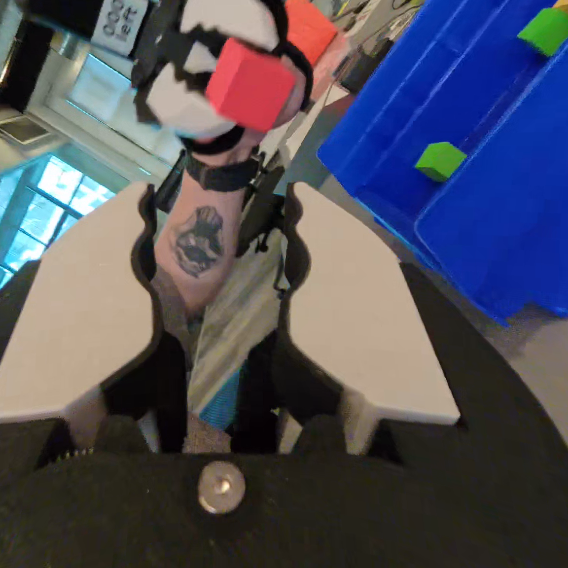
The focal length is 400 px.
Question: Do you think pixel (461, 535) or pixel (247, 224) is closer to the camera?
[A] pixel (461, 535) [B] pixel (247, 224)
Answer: A

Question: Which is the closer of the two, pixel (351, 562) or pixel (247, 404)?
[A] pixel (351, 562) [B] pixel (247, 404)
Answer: A

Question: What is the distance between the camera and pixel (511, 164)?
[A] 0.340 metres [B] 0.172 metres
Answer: B

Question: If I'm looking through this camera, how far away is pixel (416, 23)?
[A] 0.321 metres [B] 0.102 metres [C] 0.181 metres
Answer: A

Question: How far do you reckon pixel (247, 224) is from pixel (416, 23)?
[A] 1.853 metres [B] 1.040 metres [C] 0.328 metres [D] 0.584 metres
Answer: A

